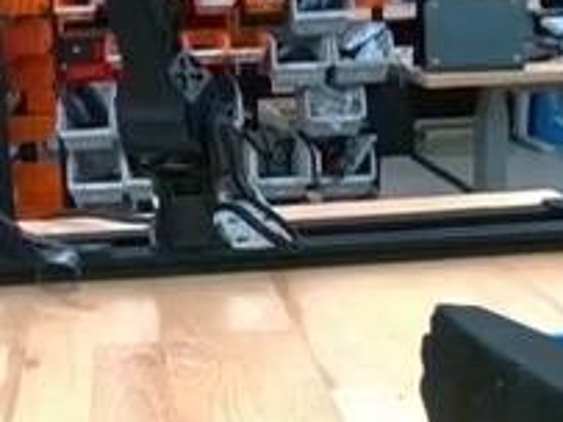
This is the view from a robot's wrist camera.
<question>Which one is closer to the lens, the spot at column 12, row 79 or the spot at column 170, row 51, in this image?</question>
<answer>spot at column 170, row 51</answer>
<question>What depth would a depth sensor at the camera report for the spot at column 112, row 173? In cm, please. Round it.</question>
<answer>242</answer>
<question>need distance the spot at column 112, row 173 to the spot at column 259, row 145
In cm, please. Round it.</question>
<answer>41</answer>
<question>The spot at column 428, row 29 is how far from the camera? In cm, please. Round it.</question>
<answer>229</answer>
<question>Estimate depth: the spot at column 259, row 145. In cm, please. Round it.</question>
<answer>247</answer>
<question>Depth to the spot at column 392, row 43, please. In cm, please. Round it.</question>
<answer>237</answer>
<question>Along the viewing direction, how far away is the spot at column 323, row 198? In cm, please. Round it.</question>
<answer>234</answer>
